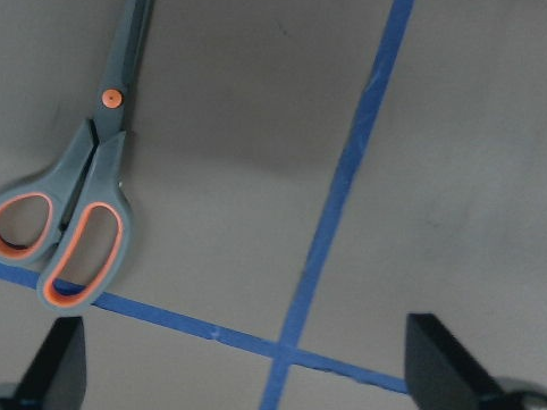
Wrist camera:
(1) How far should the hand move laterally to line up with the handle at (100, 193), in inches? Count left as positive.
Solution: 2.6
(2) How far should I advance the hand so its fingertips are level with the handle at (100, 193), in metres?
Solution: 0.117
